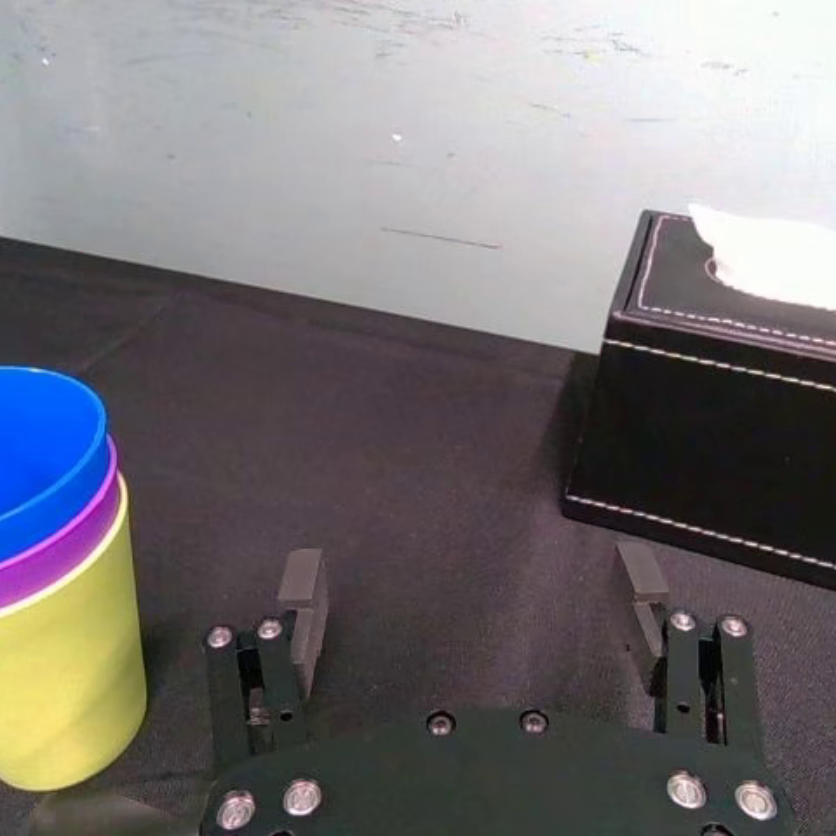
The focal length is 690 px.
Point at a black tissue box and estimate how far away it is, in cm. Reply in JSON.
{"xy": [788, 439], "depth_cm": 23.5}
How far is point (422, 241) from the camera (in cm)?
67.9
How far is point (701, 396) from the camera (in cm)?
23.7
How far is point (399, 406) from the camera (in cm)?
34.9
